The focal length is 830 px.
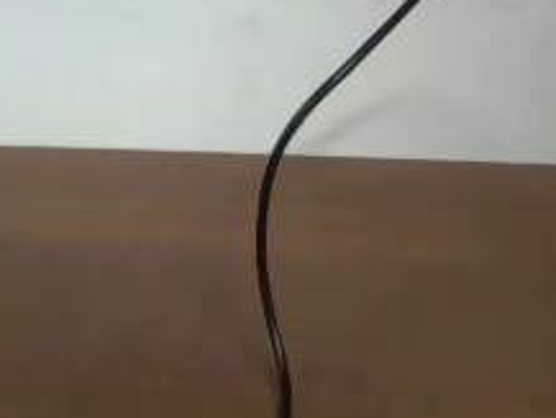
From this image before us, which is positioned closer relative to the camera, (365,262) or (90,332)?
(90,332)

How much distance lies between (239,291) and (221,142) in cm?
19.8

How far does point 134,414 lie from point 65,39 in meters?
0.338

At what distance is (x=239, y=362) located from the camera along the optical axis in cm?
40.4

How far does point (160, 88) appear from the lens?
61.9cm

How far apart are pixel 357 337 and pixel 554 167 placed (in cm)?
25.9

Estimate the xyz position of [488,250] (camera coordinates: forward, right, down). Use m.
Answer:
(0.508, 0.122, 0.025)

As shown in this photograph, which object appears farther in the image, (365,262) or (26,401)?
(365,262)

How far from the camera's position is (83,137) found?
0.642 m

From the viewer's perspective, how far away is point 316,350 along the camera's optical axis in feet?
1.359

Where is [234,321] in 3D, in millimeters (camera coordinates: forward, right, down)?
(434, -24, 59)

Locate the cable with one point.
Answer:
(265, 293)

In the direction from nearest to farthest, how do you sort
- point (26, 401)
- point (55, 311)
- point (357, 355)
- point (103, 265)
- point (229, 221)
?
point (26, 401) < point (357, 355) < point (55, 311) < point (103, 265) < point (229, 221)

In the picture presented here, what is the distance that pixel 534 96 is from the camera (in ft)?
1.970

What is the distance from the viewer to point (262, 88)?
61.3cm

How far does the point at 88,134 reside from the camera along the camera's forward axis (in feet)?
2.102

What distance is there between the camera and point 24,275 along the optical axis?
0.472 meters

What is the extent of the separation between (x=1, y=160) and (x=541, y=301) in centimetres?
40.0
